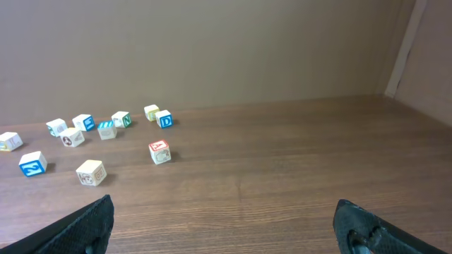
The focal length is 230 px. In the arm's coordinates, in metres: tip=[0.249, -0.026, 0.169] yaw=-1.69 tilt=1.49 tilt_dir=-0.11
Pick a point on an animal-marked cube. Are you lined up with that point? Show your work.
Animal-marked cube: pixel (159, 147)
Where the gripper would land, going straight down: below the picture
Offset right in the picture: about -0.127 m
Offset up in the picture: about 0.281 m
Picture right, in the arm's axes = (cos(yaw), sin(yaw)) = (cos(-1.69), sin(-1.69)) = (-0.119, -0.993)
Picture up, in the arm's axes = (-sin(yaw), cos(yaw)) = (0.993, -0.119)
Move = offset right * picture right + offset up * picture up = -0.127 * (-0.119, -0.993) + 0.281 * (0.993, -0.119) = (0.294, 0.093) m
Goal = tip + move = (0.249, -0.026) + (0.294, 0.093) = (0.543, 0.067) m
Distance to move = sqrt(0.294^2 + 0.093^2) = 0.308 m
Lined up (within 0.02 m)? 0.308 >= 0.02, so no
